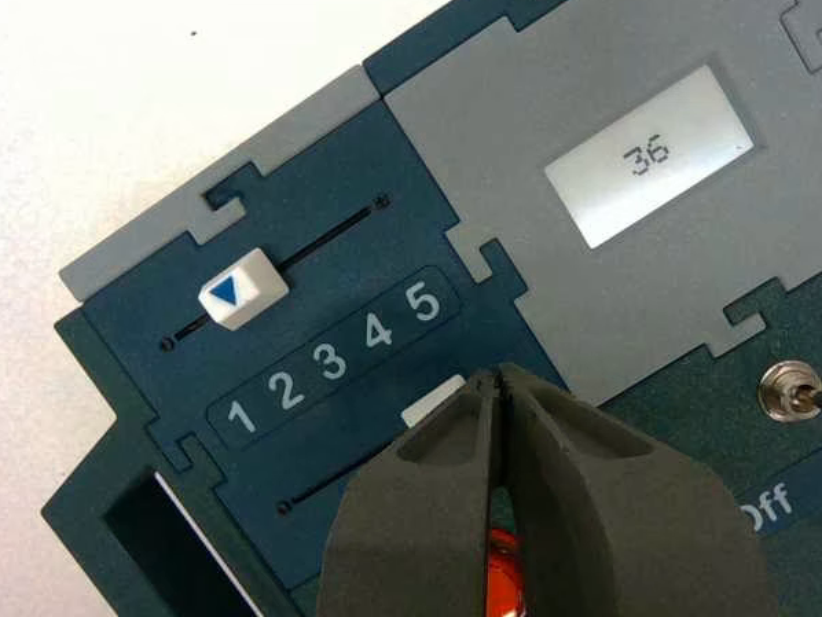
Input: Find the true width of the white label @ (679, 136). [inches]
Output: I'd say 1.0 inches.
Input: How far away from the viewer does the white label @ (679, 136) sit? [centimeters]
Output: About 15.2 centimeters from the camera.
